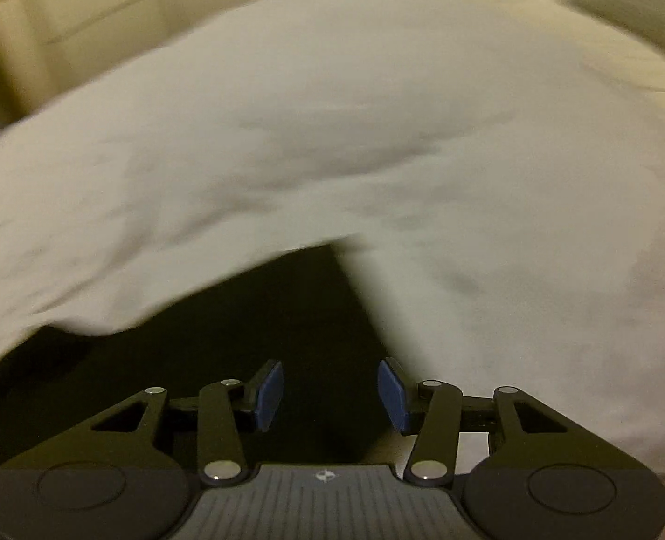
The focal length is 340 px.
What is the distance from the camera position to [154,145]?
17.99 inches

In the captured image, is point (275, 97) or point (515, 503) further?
point (275, 97)

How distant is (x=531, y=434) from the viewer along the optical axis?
0.061m

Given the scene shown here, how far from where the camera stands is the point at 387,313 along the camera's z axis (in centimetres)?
26.3

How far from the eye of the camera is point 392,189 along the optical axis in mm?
311

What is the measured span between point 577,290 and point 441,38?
0.402 m

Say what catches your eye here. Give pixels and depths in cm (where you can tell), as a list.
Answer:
- sheet [377, 137]: 32.9 cm
- black garment [237, 328]

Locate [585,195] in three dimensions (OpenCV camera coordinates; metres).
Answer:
(0.232, -0.072, 0.250)

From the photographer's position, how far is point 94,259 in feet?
1.166

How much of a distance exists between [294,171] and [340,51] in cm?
22.6

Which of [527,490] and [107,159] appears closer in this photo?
[527,490]

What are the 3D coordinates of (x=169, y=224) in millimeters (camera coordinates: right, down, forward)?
(-182, -53, 357)

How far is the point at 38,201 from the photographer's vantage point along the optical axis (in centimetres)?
45.6

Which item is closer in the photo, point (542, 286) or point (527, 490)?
point (527, 490)

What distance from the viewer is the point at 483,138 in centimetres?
30.9

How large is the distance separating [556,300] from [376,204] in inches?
6.92

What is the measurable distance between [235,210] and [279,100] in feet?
0.507

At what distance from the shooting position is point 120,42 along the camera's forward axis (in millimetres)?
1389
